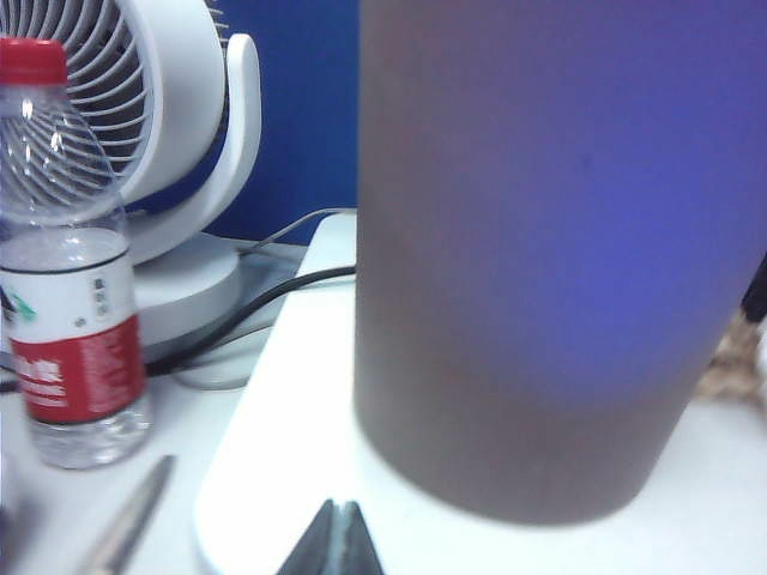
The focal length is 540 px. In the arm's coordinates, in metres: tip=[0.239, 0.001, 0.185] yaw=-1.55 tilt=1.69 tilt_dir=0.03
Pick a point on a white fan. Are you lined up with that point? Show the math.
White fan: at (169, 120)
Going straight down, the gripper lands: below the image
Offset right in the image ≈ -0.137 m
Offset up in the image ≈ 0.281 m
Image right, in the arm's axes = (cos(yaw), sin(yaw)) = (cos(-1.55), sin(-1.55)) = (0.021, -1.000)
Image up, in the arm's axes = (-sin(yaw), cos(yaw)) = (1.000, 0.021)
Move = offset right * image right + offset up * image up = -0.137 * (0.021, -1.000) + 0.281 * (1.000, 0.021) = (0.278, 0.143) m
Goal = tip + move = (0.239, 0.001) + (0.278, 0.143) = (0.517, 0.144) m
Length of the move = sqrt(0.278^2 + 0.143^2) = 0.313 m
Lined up (within 0.02 m)? 0.313 >= 0.02, so no
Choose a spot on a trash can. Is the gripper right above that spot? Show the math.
Trash can: at (551, 265)
Going straight down, the gripper lands: below the image
Offset right in the image ≈ 0.062 m
Offset up in the image ≈ 0.106 m
Image right, in the arm's axes = (cos(yaw), sin(yaw)) = (cos(-1.55), sin(-1.55)) = (0.021, -1.000)
Image up, in the arm's axes = (-sin(yaw), cos(yaw)) = (1.000, 0.021)
Move = offset right * image right + offset up * image up = 0.062 * (0.021, -1.000) + 0.106 * (1.000, 0.021) = (0.107, -0.060) m
Goal = tip + move = (0.239, 0.001) + (0.107, -0.060) = (0.346, -0.059) m
Length of the move = sqrt(0.107^2 + (-0.060)^2) = 0.123 m
Lined up (within 0.02 m)? 0.123 >= 0.02, so no
